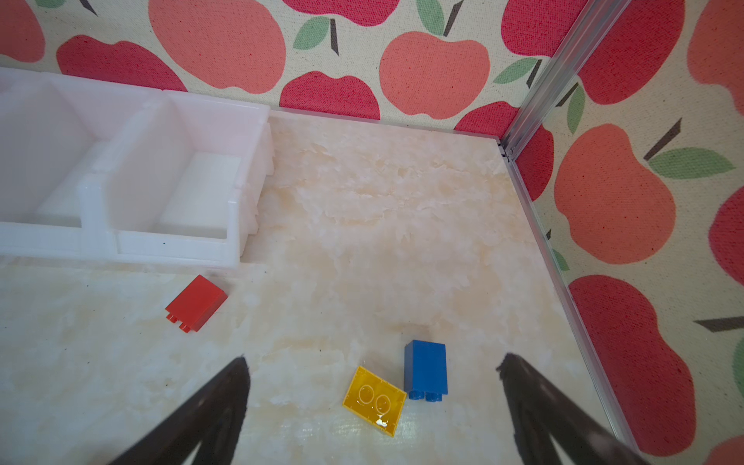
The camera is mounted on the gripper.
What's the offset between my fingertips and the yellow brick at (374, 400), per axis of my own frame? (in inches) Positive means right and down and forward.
(+0.0, +5.6, +2.9)
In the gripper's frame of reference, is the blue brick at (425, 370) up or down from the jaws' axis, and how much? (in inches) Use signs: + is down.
+5.1
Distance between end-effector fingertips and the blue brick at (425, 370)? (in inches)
6.5
